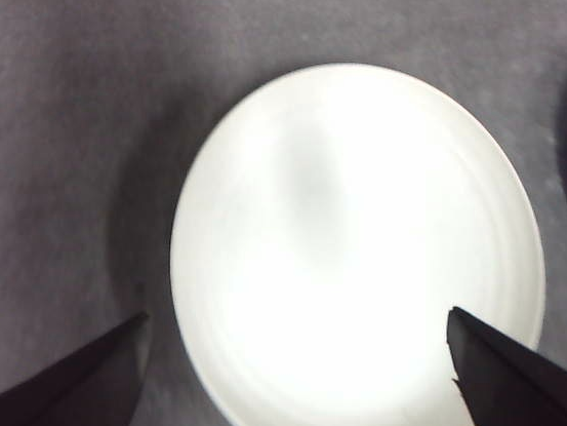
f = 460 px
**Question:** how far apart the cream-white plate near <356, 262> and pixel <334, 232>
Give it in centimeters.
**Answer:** About 2.1 centimeters.

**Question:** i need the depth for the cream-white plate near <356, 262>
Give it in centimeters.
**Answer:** About 25.8 centimeters.

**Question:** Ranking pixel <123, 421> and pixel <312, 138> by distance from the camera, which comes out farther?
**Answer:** Pixel <312, 138>.

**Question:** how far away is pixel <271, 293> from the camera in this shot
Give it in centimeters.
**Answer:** About 24.3 centimeters.

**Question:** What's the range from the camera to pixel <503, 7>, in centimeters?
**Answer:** About 32.1 centimeters.

